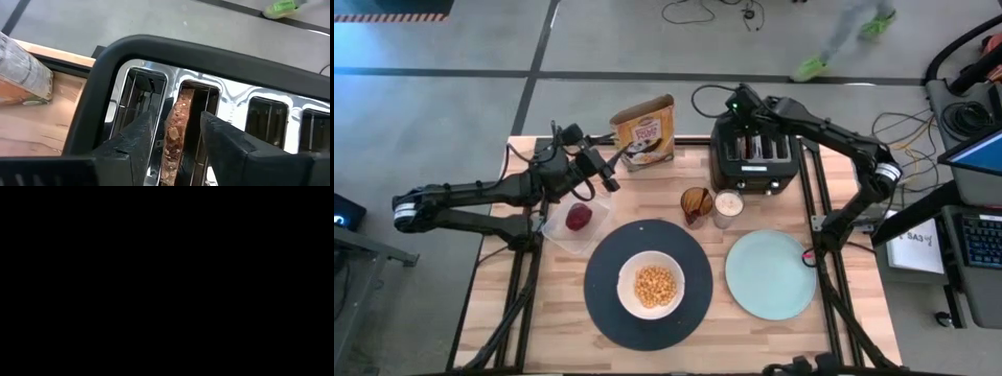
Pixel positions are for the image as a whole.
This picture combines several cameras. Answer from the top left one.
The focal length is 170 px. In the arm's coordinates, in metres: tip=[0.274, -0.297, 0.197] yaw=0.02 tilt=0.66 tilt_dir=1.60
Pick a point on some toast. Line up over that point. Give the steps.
Toast: at (175, 135)
Going straight down, the gripper lands at: (177, 124)
Gap right in the image ≈ -0.002 m
Gap up in the image ≈ -0.008 m
Image right, in the arm's axes = (cos(yaw), sin(yaw)) = (cos(0.02), sin(0.02)) = (1.000, 0.020)
Image up, in the arm's axes = (-sin(yaw), cos(yaw)) = (-0.020, 1.000)
Move = gap right × image right + gap up × image up = -0.002 × (1.000, 0.020) + (-0.008) × (-0.020, 1.000) = (-0.002, -0.008) m
New position = tip + move = (0.274, -0.297) + (-0.002, -0.008) = (0.272, -0.305) m
Distance to move = √((-0.002)² + (-0.008)²) = 0.008 m
Lined up already (within 0.02 m)? 0.008 < 0.02, so yes
